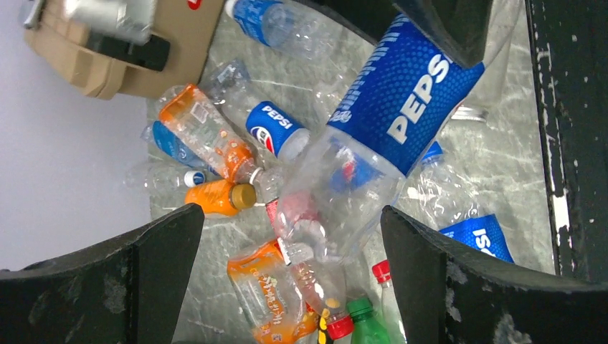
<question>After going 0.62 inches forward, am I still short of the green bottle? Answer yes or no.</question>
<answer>Yes</answer>
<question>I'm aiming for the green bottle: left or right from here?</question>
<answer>Right</answer>
